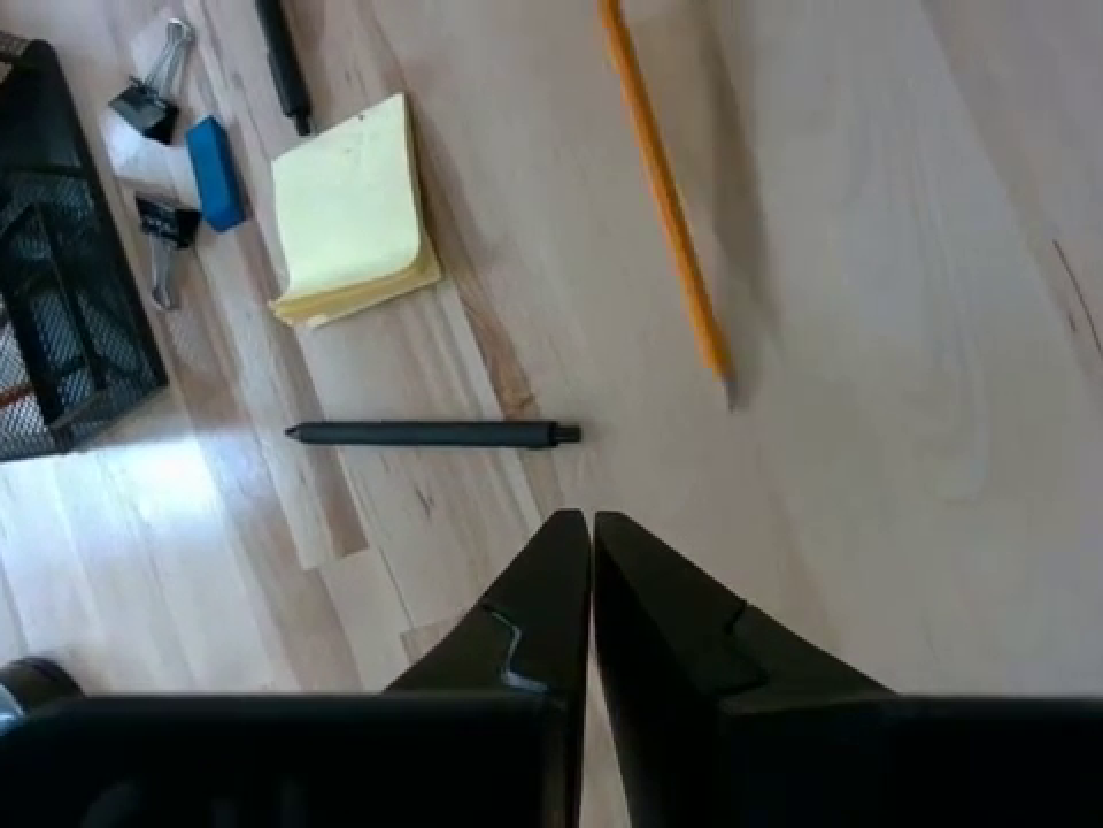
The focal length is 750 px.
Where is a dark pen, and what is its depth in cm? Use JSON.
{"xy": [290, 88], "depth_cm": 31.6}
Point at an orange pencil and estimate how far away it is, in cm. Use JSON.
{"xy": [623, 49], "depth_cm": 24.4}
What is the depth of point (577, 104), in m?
0.26
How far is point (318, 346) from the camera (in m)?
0.33
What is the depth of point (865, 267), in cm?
22.1
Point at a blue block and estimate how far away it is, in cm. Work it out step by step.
Position in the image: (214, 169)
Edge pixels: (204, 121), (227, 229)
Apparent size = sqrt((227 - 204)**2 + (229 - 121)**2) = 110 px
True size ~ 5.1 cm
Distance from the camera = focal length * true size / apparent size = 750 * 5.1 / 110 = 34.8 cm
